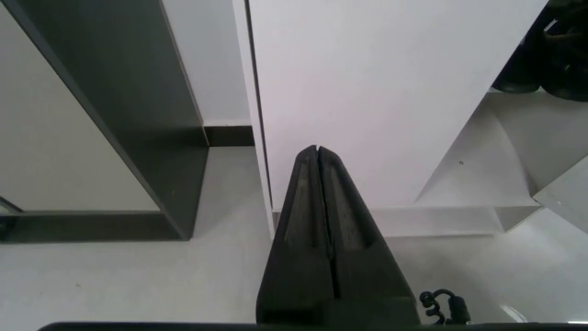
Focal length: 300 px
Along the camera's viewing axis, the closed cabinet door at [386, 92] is 29.7 cm out.
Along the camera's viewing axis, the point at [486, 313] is 52.9 cm out.
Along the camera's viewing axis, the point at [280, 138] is 34.9 cm out.
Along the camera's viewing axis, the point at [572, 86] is 35.5 cm out.
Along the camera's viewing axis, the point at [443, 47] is 25.9 cm out.
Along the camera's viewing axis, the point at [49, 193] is 44.2 cm out.
